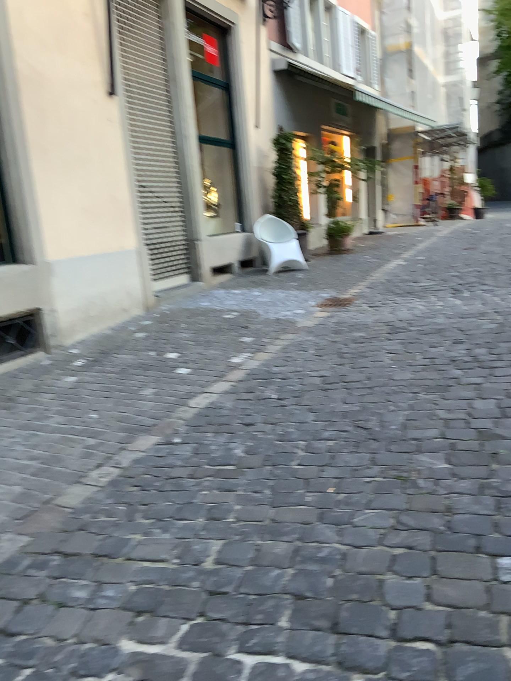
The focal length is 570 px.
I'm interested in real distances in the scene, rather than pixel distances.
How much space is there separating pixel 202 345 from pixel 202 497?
2.39m

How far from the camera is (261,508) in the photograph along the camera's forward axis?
2.31m

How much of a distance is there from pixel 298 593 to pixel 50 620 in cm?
82

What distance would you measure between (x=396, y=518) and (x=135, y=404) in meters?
2.06

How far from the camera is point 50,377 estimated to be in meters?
4.28

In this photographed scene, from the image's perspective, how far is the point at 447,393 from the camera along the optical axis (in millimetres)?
3115

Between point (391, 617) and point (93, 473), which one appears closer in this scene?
point (391, 617)

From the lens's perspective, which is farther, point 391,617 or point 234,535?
point 234,535

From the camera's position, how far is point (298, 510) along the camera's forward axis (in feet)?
7.36

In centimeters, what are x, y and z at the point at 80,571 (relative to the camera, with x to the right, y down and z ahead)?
(-64, 88, 209)

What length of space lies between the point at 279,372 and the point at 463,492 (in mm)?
1898

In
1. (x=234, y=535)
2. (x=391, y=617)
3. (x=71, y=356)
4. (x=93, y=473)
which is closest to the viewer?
(x=391, y=617)

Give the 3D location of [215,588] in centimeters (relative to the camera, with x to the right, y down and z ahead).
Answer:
(-13, 85, 188)

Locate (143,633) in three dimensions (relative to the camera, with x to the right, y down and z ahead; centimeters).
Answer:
(-34, 92, 173)

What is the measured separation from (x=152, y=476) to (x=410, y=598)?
1429mm

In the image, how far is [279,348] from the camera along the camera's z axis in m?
4.50

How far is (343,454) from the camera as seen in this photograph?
2.63m

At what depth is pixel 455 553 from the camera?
72.7 inches

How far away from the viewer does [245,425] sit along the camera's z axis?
3.16 meters

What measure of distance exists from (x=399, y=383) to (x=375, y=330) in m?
1.30

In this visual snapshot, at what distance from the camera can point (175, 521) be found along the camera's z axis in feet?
7.60

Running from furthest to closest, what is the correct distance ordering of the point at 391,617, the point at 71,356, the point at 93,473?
the point at 71,356
the point at 93,473
the point at 391,617

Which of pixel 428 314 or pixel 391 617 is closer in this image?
pixel 391 617
